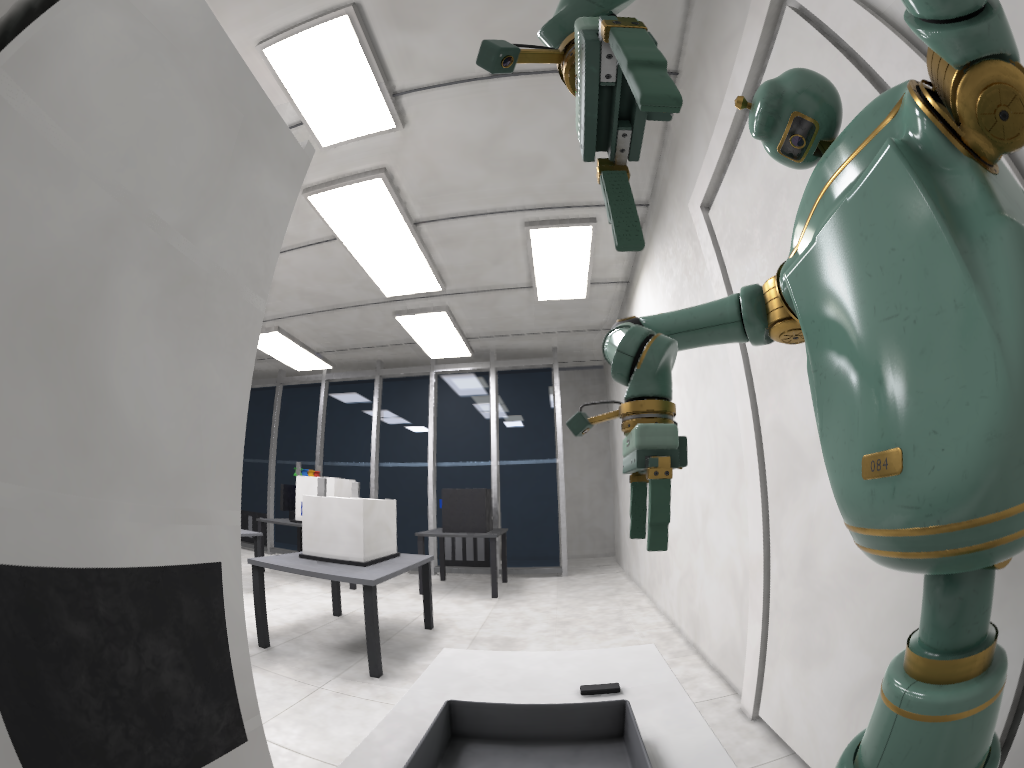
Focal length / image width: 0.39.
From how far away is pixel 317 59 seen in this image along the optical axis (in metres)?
1.384

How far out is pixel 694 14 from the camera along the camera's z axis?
1.166 m

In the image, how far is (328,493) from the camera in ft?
14.220

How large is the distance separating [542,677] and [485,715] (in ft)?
0.590

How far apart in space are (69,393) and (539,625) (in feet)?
10.731

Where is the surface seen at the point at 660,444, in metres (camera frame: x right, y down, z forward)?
(0.154, 0.063, 0.388)

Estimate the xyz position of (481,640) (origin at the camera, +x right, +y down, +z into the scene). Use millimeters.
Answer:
(-222, 1869, 2471)

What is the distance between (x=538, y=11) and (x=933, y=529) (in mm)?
2243

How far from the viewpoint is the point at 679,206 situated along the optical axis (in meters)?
2.091

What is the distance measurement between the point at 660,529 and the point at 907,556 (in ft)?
0.840

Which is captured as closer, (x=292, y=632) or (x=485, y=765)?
(x=485, y=765)

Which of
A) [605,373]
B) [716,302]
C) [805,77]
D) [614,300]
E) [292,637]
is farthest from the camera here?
[605,373]

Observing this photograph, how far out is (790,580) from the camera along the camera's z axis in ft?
3.340

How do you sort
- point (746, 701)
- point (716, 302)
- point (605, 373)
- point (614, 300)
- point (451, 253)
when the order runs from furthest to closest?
point (605, 373) > point (614, 300) > point (451, 253) > point (746, 701) > point (716, 302)

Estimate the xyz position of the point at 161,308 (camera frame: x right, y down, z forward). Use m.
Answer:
(-0.609, -0.131, 0.491)

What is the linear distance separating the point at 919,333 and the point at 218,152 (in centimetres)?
113.1

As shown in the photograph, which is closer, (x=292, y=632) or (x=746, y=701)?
(x=746, y=701)

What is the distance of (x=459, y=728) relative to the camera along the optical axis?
29.3 cm

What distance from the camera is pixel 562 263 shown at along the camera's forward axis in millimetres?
3471

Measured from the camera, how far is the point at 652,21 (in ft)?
4.297

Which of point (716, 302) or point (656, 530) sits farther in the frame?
point (716, 302)

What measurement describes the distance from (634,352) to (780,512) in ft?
3.915

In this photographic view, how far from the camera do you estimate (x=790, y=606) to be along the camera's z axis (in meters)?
0.985
